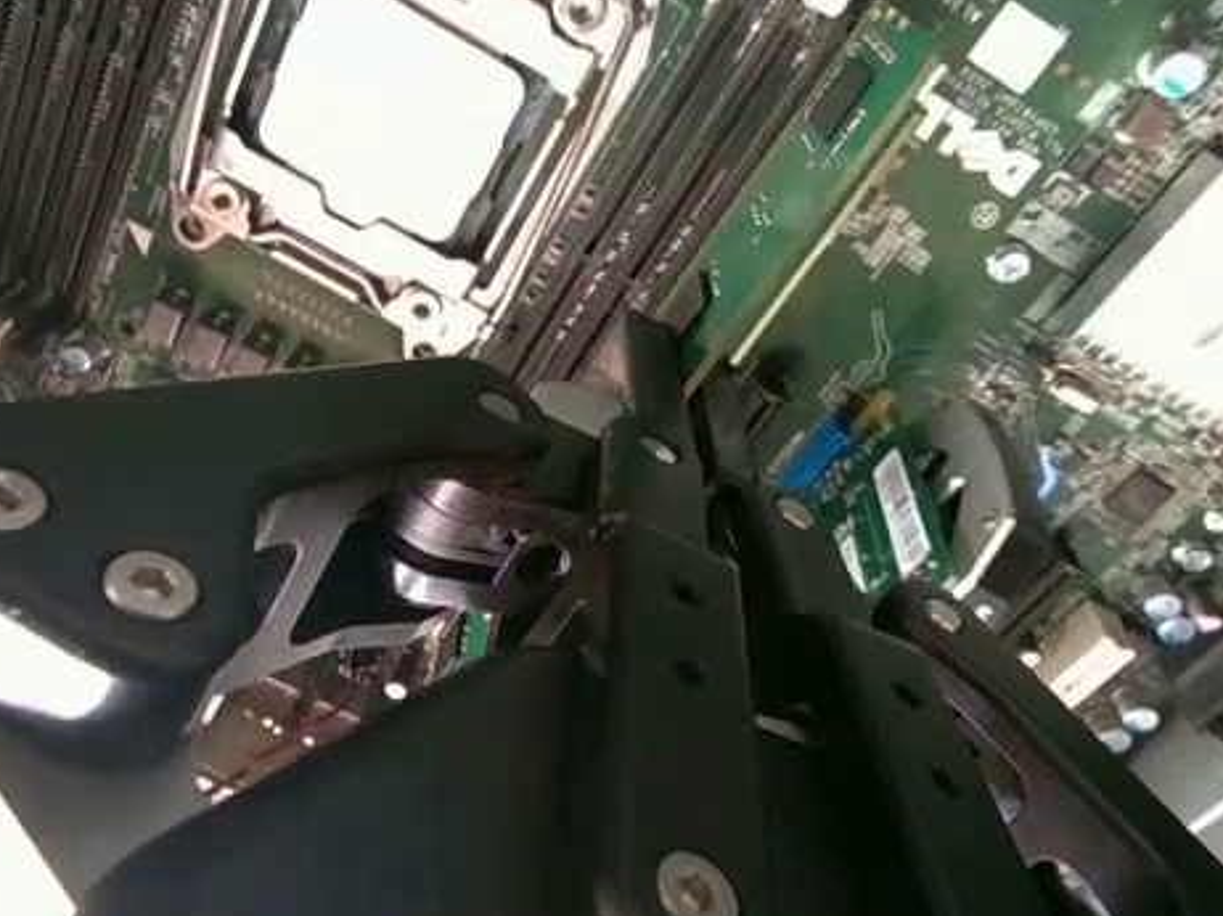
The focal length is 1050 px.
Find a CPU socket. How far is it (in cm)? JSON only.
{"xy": [419, 67], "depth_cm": 19.6}
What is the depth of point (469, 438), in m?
0.113
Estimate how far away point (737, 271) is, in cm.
16.0
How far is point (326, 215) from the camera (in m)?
0.213
